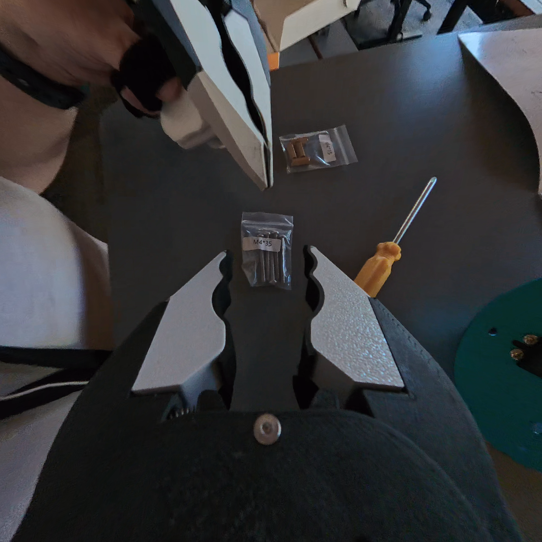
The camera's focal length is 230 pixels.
Operator: Is the surface at (21, 402) set back farther from the camera than the surface at (184, 254)? Yes or no?
Robot: no
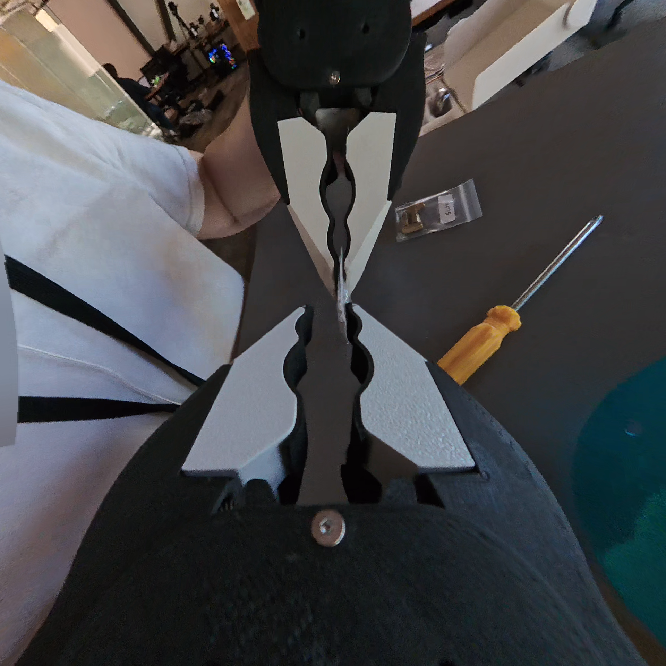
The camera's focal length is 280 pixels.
Operator: Is the yellow-handled screwdriver located at (475, 346) set back farther from the camera than the white box located at (504, 65)? Yes or no?
Robot: no
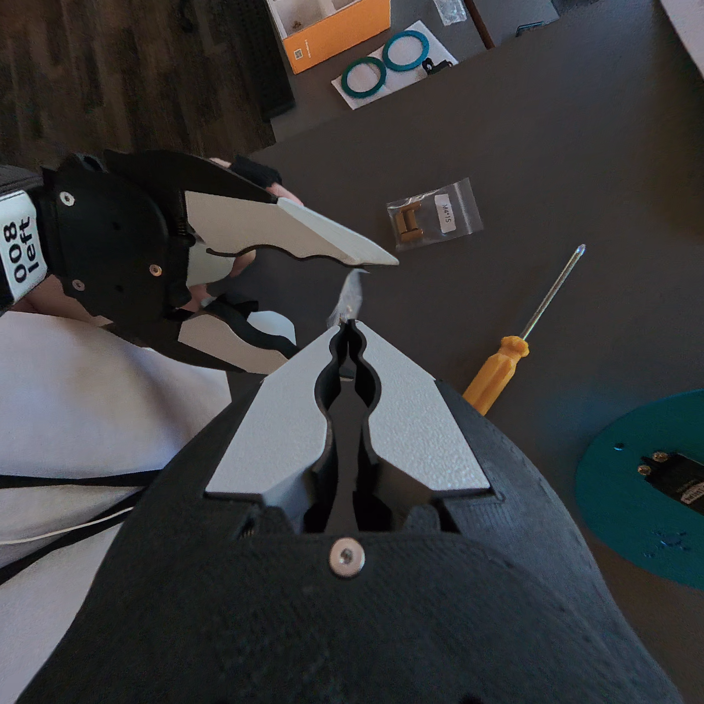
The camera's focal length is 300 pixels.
Operator: Is the table located at (533, 152) set back farther from the camera than the orange box located at (335, 41)? Yes or no?
Robot: no
